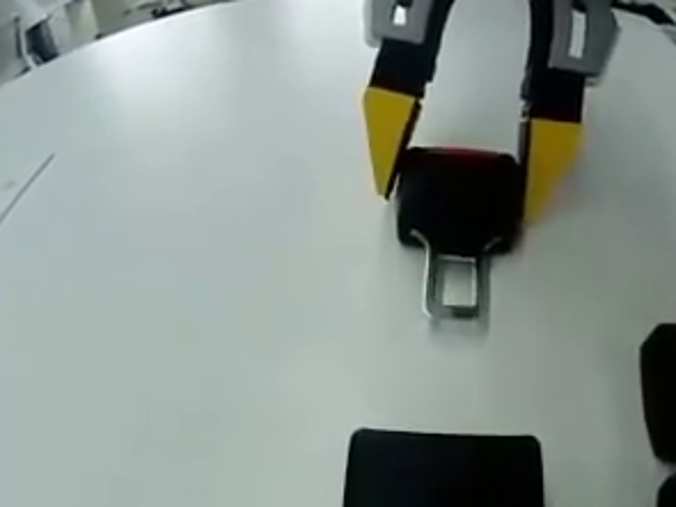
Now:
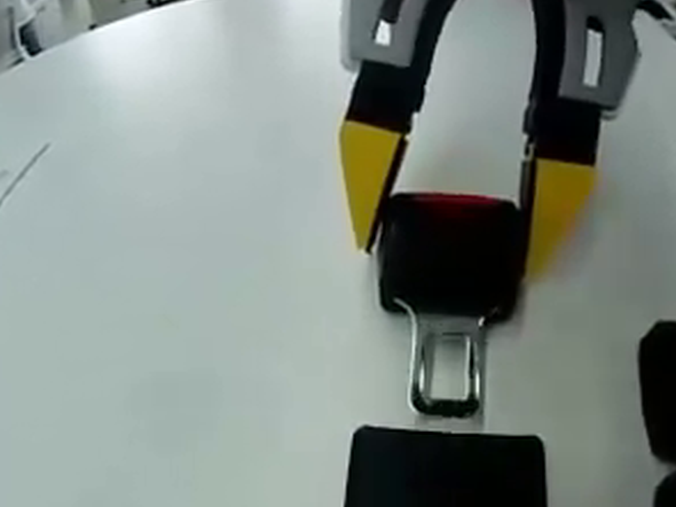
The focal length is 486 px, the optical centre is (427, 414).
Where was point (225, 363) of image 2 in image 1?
[231, 369]
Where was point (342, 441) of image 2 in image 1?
[341, 442]
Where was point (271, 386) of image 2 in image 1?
[276, 391]
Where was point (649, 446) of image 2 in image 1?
[651, 448]
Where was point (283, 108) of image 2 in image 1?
[287, 117]
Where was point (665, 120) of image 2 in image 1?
[667, 124]
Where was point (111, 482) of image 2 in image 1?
[118, 486]
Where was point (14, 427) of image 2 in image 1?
[23, 432]
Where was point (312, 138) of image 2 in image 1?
[319, 139]
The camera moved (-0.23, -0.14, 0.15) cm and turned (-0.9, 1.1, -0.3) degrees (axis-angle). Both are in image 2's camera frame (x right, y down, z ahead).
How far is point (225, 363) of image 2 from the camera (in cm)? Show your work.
Same point in image 1: (231, 369)
Lens distortion: too large to triangulate
Depth by eye: about 16.5 cm
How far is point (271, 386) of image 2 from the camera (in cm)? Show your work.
Same point in image 1: (276, 391)
Lens distortion: small
Without the rotation = (276, 391) rotated by (0.9, -1.1, 0.3) degrees = (266, 382)
Parallax in x = 266 - 271 = -5 px, too small to triangulate
Depth by eye: about 16.1 cm
